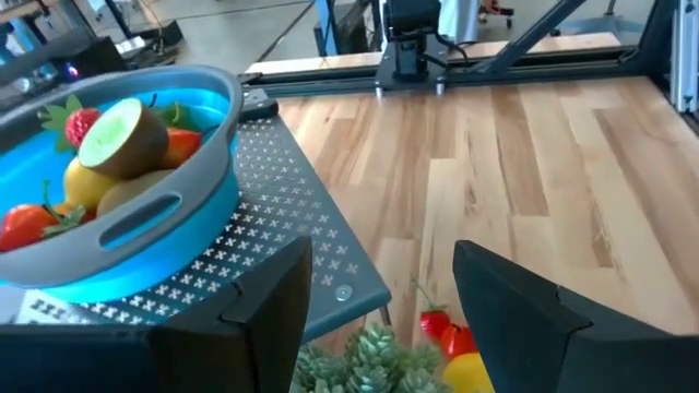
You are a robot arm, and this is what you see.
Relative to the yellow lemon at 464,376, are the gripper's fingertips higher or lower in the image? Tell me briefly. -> The gripper's fingertips are higher in the image.
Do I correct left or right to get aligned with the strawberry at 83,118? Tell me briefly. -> The answer is left.
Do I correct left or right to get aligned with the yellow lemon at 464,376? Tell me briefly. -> The answer is right.
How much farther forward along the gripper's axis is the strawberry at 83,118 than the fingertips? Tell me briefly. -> 15.5 cm or so.
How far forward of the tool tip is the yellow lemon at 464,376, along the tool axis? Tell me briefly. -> Looks like 10.3 cm.
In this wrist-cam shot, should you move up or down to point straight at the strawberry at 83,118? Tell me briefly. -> Up, in the image.
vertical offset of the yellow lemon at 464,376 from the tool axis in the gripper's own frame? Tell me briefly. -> Jog 15.5 cm down.
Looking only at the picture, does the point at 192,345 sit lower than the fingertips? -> Yes.
